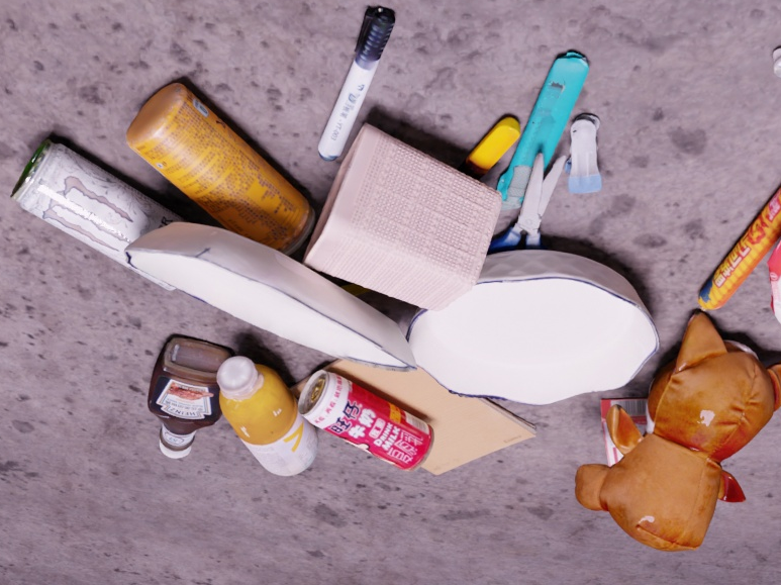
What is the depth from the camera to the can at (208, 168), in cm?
68.4
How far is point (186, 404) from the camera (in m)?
0.948
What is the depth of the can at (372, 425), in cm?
91.3
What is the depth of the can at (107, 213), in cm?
73.8
